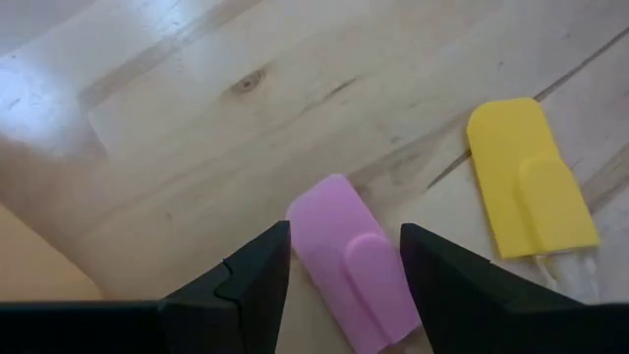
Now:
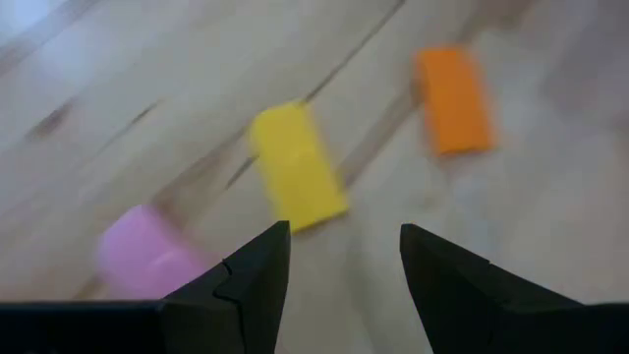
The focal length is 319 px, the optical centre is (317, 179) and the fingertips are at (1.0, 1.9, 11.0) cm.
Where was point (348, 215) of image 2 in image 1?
[596, 252]
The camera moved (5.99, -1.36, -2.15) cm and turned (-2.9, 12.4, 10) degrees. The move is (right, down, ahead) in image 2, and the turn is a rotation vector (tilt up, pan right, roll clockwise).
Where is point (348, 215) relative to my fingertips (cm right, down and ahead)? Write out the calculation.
Same point in image 1: (596, 252)
Lens distortion: small
With the camera's turn undone = (596, 252) rotated by (2.9, -12.4, -10) degrees = (497, 189)
Shift in x = 497 - 348 = 149 px
Pixels from centre = 497 - 317 = 180 px
Depth = (focal length * move right - pixels from centre * move ahead) / shift = (319 * 5.99 - 180 * (-2.15)) / 149 = (1910.81 - (-387)) / 149 = 2297.81 / 149 = 15.4 cm
Right of the camera = (x - centre x) * depth / focal length = (348 - 317) * 15.4 / 319 = 1.5 cm
Down from the camera = (y - centre y) * depth / focal length = (215 - 179) * 15.4 / 319 = 1.7 cm
From the fingertips = (right, down, depth) - fingertips = (1.5, 1.7, 15.4) - (1.0, 1.9, 11.0) = (0.5, -0.2, 4.4) cm
If I closed now, would that point be between the fingertips? no
